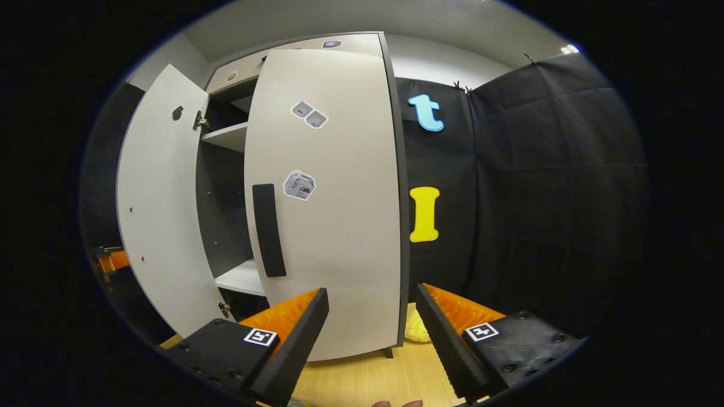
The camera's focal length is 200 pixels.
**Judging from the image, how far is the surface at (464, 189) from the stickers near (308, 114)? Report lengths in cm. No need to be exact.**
They're about 108 cm apart.

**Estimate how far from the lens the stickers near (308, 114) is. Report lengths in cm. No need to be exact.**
I'd say 29 cm.

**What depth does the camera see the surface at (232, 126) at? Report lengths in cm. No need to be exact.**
It's 37 cm away.

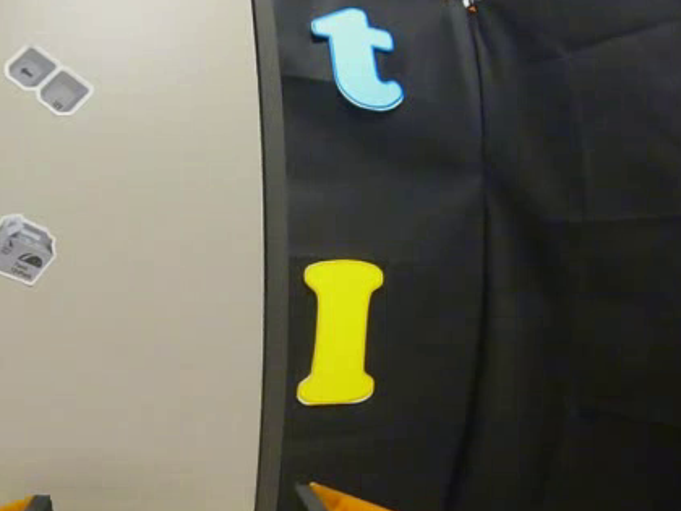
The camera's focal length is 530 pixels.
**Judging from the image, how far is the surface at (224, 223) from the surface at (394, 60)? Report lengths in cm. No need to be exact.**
They're about 104 cm apart.

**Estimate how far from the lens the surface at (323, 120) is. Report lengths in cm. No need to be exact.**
I'd say 113 cm.

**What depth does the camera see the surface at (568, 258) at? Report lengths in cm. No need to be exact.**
It's 104 cm away.

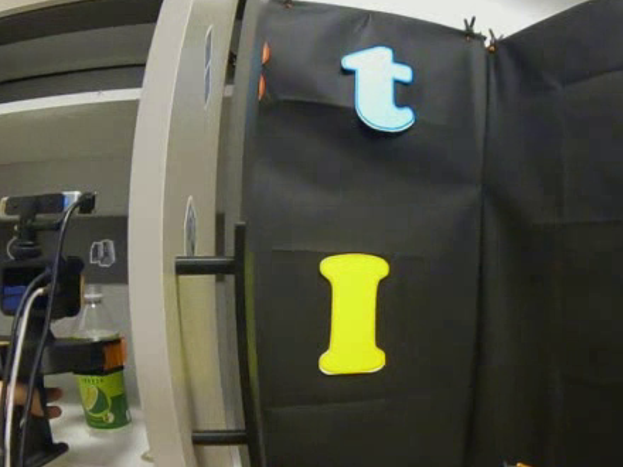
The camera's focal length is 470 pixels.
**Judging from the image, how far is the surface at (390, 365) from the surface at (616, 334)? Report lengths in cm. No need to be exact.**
They're about 60 cm apart.

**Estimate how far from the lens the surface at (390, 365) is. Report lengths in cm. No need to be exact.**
I'd say 115 cm.

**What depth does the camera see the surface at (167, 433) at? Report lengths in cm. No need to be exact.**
It's 18 cm away.

